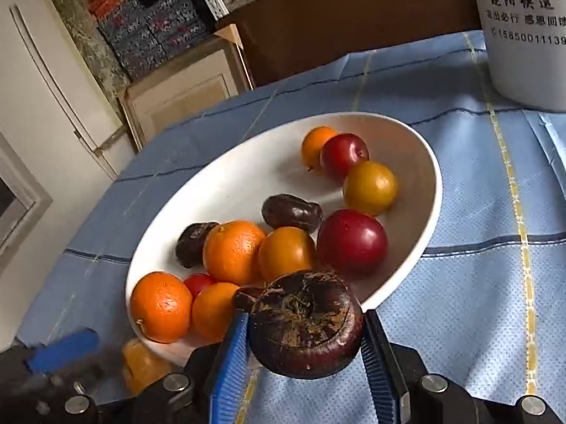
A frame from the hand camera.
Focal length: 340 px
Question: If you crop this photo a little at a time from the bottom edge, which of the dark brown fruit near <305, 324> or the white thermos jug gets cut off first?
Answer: the dark brown fruit

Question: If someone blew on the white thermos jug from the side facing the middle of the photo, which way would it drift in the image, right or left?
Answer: right

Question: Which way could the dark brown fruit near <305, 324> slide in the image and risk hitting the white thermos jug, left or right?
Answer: right

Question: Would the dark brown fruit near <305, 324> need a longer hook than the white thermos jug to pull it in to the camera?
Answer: no

